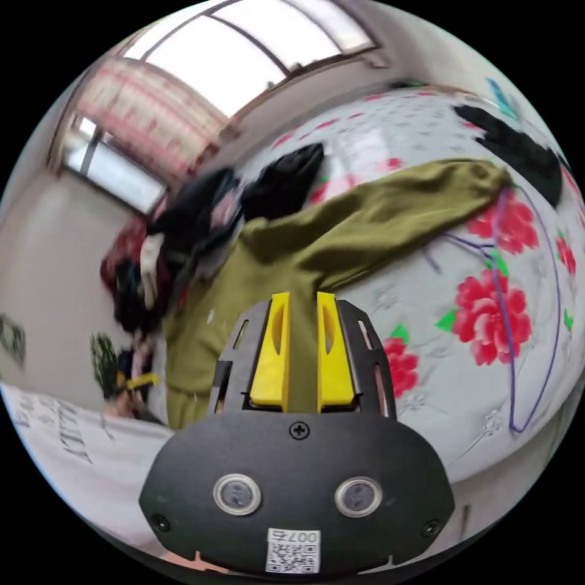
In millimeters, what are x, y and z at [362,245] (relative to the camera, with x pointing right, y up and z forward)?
(98, 76, 228)

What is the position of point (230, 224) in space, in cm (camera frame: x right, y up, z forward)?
(-22.9, 26.7, 55.8)

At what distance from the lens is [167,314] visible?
75.4 cm

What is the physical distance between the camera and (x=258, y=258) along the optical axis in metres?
0.370

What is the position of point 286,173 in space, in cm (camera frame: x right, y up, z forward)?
(-1.9, 31.4, 36.4)

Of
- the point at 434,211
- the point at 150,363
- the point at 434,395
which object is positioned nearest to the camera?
the point at 434,395

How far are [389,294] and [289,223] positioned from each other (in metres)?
0.216

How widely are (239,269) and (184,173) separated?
1.497 meters

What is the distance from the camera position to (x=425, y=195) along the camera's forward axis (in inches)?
8.14

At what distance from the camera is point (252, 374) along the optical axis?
0.069m

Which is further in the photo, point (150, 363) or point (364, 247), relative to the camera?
point (150, 363)

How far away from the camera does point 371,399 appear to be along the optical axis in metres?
0.057

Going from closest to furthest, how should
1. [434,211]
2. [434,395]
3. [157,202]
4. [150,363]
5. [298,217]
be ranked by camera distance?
[434,395] < [434,211] < [298,217] < [150,363] < [157,202]

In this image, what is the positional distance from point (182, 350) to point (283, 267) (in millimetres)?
432

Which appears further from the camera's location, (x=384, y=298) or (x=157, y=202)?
(x=157, y=202)

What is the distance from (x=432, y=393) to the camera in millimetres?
133

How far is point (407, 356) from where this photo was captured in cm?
16.7

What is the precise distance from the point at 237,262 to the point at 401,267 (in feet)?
1.241

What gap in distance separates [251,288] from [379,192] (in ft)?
1.027

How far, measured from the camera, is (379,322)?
0.662ft

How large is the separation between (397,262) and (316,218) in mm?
166

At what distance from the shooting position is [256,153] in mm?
1027

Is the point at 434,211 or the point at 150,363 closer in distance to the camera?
the point at 434,211
